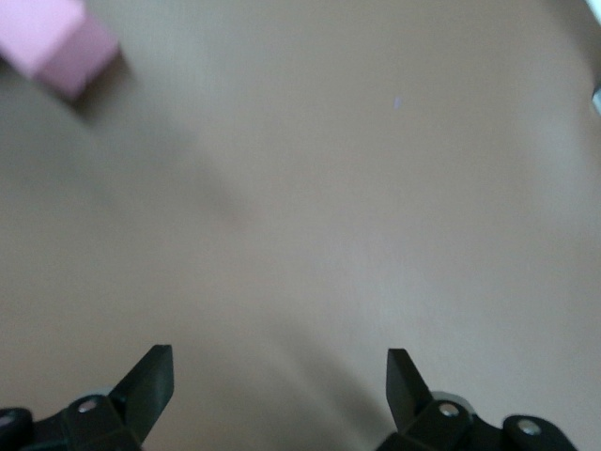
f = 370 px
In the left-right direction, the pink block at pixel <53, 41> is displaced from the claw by 169 millimeters left.
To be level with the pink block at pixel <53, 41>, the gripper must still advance 110 millimeters.
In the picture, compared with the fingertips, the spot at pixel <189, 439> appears lower.
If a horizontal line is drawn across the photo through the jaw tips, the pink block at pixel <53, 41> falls above it.
